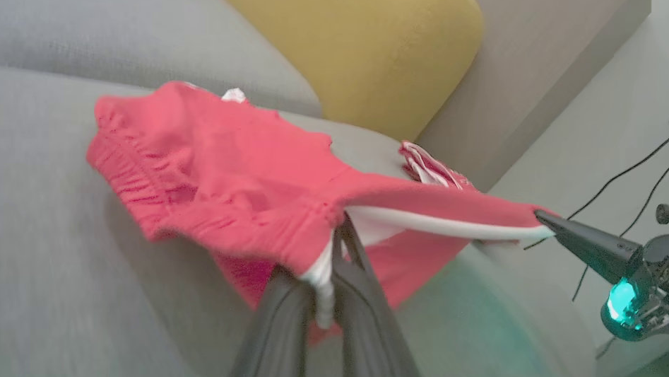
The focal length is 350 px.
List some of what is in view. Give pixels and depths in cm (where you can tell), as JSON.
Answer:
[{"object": "garment", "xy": [222, 170]}, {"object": "yellow cushion", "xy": [334, 13], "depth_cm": 79.8}]

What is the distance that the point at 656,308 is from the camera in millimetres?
267

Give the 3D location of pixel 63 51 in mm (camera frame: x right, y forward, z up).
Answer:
(-326, 393, 165)

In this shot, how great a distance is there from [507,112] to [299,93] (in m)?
0.512

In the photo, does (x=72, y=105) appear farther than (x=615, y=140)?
No

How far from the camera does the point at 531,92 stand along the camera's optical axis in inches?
32.04

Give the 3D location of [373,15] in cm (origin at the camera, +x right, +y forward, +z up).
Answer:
(8.2, 73.4, 36.5)

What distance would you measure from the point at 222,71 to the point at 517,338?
0.541m

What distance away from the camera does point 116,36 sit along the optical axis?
1.472ft

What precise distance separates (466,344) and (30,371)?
273 millimetres

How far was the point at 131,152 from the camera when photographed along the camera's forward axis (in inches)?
6.40

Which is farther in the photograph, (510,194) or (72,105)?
(510,194)

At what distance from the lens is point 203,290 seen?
0.586 feet

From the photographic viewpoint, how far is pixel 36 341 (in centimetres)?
12.3

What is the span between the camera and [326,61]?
31.86 inches

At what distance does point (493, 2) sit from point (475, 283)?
2.575 feet

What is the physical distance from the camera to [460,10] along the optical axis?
72.8 cm

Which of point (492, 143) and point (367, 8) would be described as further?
point (492, 143)
